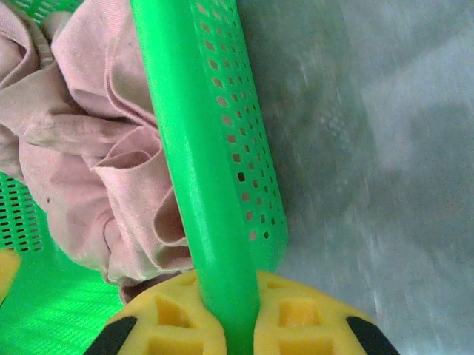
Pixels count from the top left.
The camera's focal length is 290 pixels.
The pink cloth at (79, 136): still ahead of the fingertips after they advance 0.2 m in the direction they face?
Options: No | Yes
No
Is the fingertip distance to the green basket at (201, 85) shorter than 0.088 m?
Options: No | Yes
Yes
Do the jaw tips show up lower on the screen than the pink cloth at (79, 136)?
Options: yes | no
yes
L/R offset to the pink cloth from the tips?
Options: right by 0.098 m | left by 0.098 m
left by 0.098 m
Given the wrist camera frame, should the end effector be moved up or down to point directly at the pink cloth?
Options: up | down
up
